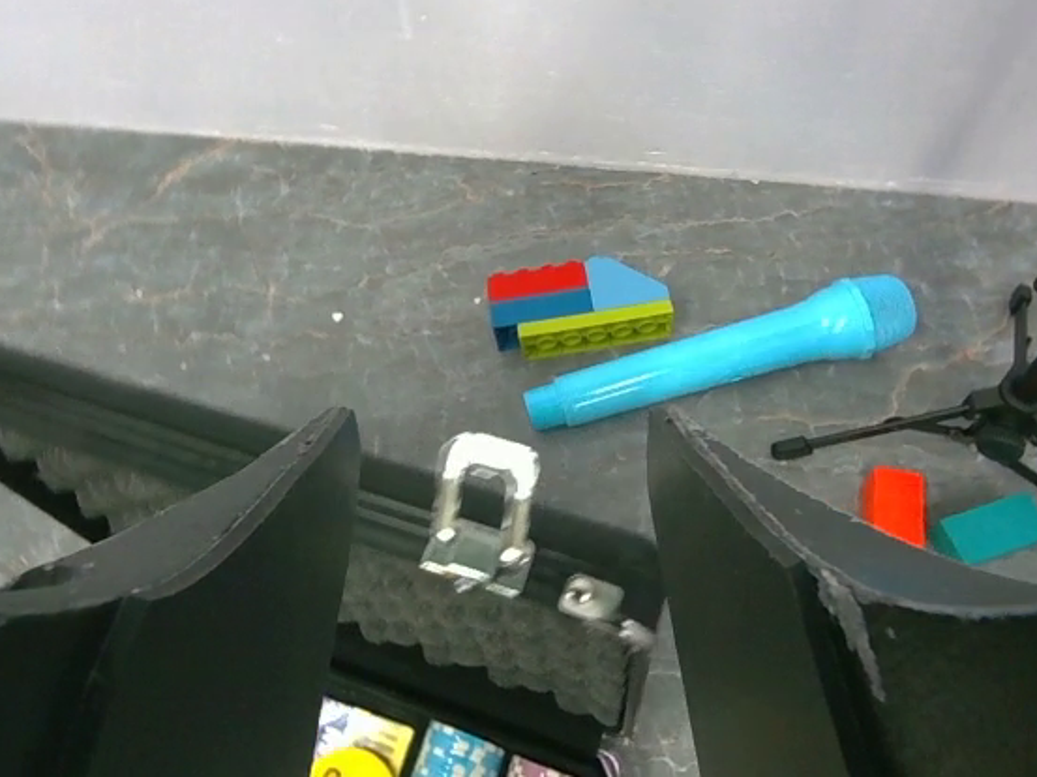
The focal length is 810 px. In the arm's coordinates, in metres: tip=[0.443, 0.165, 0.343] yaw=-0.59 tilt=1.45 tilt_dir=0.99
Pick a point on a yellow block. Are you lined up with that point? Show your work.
Yellow block: at (627, 325)
Spot straight below the gripper: (538, 551)
Gap right in the image ≈ 0.042 m
Gap up in the image ≈ 0.205 m
Image right, in the arm's axes = (cos(yaw), sin(yaw)) = (cos(-0.59), sin(-0.59)) = (0.831, -0.556)
Image up, in the arm's axes = (-sin(yaw), cos(yaw)) = (0.556, 0.831)
Move = gap right · image right + gap up · image up = 0.042 · (0.831, -0.556) + 0.205 · (0.556, 0.831) = (0.149, 0.147) m
New position = tip + move = (0.443, 0.165) + (0.149, 0.147) = (0.592, 0.312) m
Length of the move = √(0.149² + 0.147²) = 0.209 m
Lined up (within 0.02 m)? 0.209 ≥ 0.02, so no
